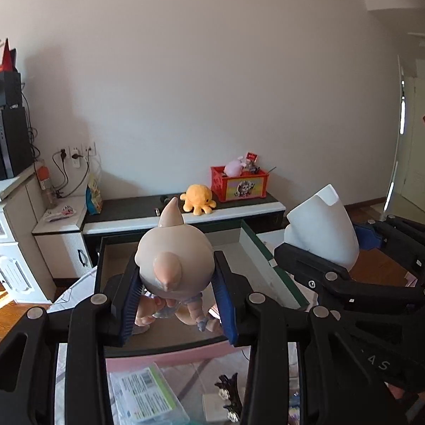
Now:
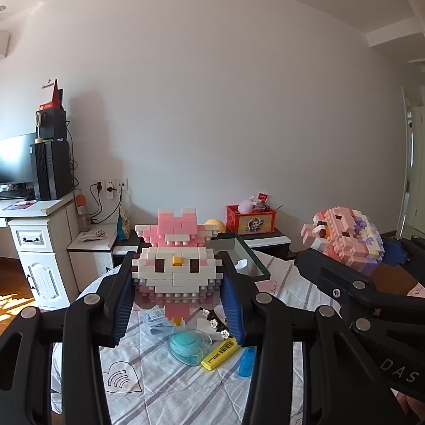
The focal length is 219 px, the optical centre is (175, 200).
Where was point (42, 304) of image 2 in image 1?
[16, 297]
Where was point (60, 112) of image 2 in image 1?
[13, 74]
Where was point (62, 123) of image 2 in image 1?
[16, 87]
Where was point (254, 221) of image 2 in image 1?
[243, 185]
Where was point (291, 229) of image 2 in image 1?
[285, 194]
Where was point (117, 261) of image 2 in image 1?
[90, 241]
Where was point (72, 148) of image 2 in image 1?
[30, 115]
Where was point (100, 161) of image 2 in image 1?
[62, 124]
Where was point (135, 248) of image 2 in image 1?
[109, 225]
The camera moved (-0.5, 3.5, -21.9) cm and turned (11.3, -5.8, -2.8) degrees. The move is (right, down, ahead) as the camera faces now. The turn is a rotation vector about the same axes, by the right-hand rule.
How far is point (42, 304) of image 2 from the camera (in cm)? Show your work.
In image 1: (16, 297)
Lens distortion: too large to triangulate
Estimated depth ≈ 116.8 cm
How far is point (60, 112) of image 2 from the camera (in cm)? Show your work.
In image 1: (13, 74)
Lens distortion: too large to triangulate
Estimated depth ≈ 122.8 cm
